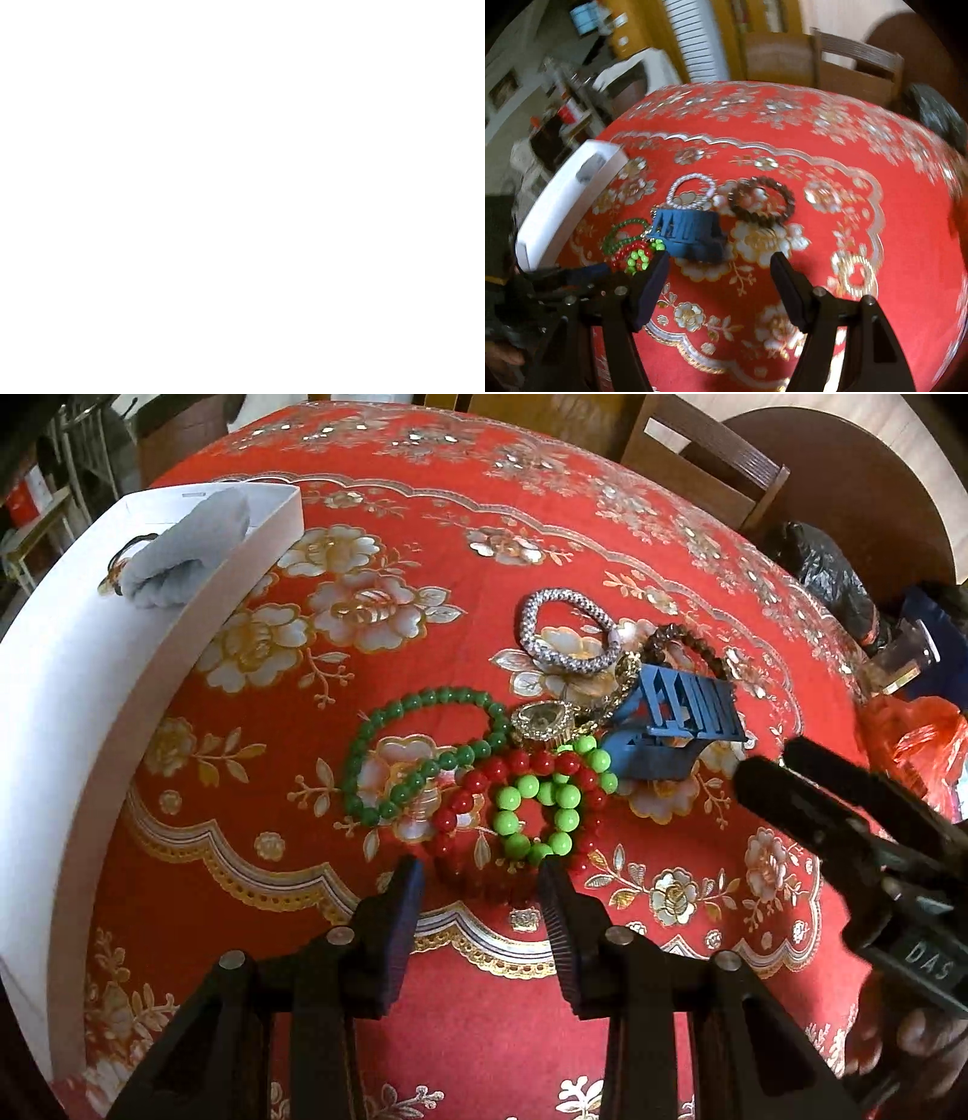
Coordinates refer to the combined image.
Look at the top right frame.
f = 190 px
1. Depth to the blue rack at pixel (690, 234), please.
14.5 centimetres
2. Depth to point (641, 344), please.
13.7 centimetres
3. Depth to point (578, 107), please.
179.2 centimetres
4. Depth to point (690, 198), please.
22.6 centimetres
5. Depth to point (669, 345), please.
13.4 centimetres
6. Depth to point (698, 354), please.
12.7 centimetres
